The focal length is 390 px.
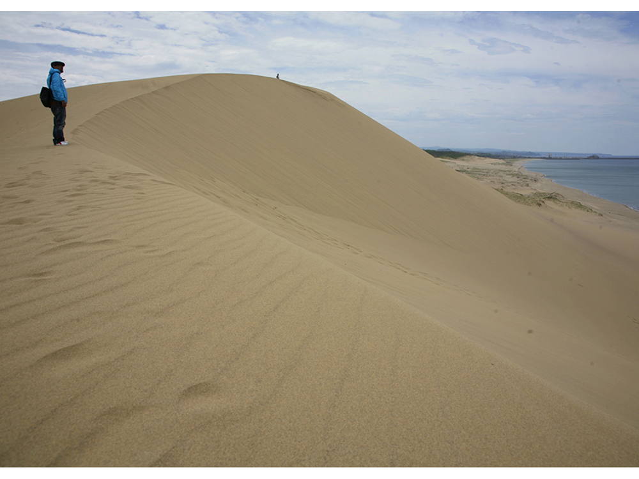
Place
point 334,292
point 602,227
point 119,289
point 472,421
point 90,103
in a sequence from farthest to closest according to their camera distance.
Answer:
point 602,227 → point 90,103 → point 334,292 → point 119,289 → point 472,421

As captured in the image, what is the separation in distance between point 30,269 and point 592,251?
1290 cm

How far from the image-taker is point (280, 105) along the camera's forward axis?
1261 centimetres

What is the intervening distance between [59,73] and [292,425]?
7001mm

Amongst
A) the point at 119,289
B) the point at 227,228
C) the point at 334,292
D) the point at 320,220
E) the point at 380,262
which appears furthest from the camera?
the point at 320,220

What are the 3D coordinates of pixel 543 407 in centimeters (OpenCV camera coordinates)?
(109, 82, 189)

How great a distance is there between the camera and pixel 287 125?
11.4 metres

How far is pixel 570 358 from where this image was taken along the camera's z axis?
3.80 metres

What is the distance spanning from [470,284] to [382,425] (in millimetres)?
5358

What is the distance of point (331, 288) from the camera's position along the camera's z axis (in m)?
2.66

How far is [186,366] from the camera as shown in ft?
5.66

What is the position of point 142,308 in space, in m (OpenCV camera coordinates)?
(-0.94, 0.37, 2.07)

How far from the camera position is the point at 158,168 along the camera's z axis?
631 centimetres

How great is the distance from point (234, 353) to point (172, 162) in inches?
235

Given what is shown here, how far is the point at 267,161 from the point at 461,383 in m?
7.89

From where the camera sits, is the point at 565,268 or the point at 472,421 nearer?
the point at 472,421

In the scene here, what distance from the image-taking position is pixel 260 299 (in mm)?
2348

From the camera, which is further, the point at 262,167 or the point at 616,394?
the point at 262,167

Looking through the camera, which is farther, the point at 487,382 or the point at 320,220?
the point at 320,220

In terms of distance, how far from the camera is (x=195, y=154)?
26.3 feet

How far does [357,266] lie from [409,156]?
932cm

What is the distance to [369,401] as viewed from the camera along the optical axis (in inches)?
66.9

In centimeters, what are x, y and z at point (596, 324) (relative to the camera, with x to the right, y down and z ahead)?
(468, 143, 656)
